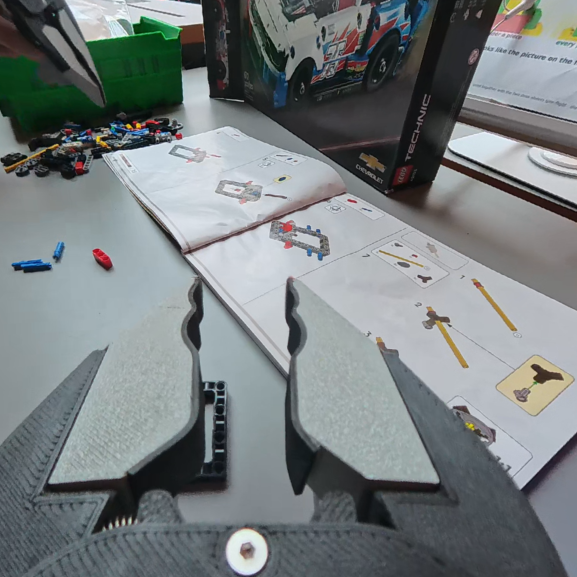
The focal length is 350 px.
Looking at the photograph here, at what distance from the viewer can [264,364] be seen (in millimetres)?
224

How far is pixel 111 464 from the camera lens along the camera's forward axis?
5.9 centimetres

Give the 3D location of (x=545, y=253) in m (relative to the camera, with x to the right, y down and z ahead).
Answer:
(0.213, -0.027, 0.328)

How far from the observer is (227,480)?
0.168 meters

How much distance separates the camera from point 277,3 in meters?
0.472

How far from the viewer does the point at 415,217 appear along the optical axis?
366 millimetres

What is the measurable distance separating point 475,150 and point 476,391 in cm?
37.1

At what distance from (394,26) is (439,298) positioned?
0.802 ft

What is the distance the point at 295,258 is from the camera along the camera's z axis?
0.299m

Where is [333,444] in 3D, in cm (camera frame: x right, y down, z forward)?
(0.8, 3.2, 6.9)

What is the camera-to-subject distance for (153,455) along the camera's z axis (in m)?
0.062

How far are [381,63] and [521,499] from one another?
0.386 m

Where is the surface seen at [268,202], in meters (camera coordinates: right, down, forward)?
(-0.024, -0.084, 0.354)

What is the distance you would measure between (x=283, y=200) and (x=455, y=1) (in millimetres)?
192

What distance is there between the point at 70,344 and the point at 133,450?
8.03 inches

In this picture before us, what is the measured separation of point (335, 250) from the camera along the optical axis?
0.311 metres

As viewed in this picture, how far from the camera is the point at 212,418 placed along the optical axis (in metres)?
0.192
